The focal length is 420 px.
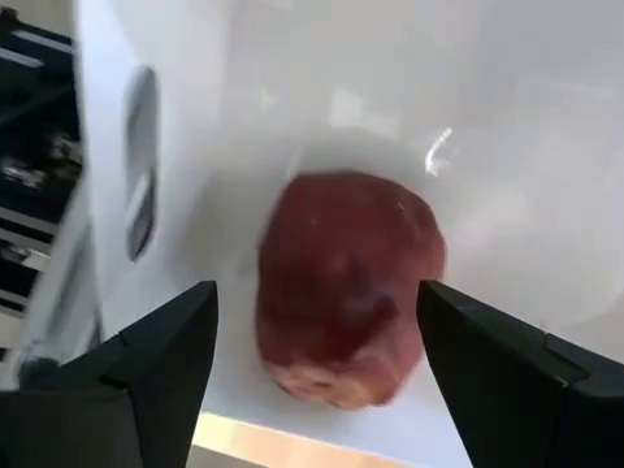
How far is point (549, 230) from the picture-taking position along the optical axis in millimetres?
171

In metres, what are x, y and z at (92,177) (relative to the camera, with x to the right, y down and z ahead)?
(-0.054, -0.014, 0.100)

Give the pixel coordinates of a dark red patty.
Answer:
(349, 286)

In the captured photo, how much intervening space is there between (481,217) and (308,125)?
0.254ft

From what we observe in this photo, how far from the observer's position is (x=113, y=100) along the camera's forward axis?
3.79 inches

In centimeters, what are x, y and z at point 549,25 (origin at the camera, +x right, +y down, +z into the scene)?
(7.2, -6.4, 13.2)

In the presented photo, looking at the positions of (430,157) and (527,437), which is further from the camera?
(430,157)

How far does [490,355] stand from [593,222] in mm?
120

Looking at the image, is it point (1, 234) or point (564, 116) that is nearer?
point (564, 116)

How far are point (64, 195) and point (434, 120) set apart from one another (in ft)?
0.60

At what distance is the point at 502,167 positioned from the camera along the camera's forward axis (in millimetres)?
158

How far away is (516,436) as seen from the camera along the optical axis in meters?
0.07

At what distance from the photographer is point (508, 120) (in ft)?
0.49

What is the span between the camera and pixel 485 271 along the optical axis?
0.18 meters

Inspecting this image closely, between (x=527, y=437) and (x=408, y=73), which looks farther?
(x=408, y=73)

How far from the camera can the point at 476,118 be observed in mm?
150

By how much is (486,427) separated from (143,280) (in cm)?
10.7

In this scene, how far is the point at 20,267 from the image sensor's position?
0.709 feet
